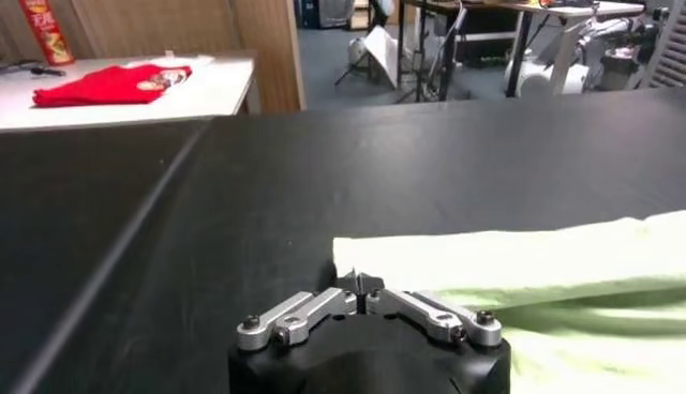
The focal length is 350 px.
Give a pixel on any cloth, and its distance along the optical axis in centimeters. (515, 257), 28.7 cm
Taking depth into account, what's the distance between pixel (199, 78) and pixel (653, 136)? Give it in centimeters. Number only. 89.8
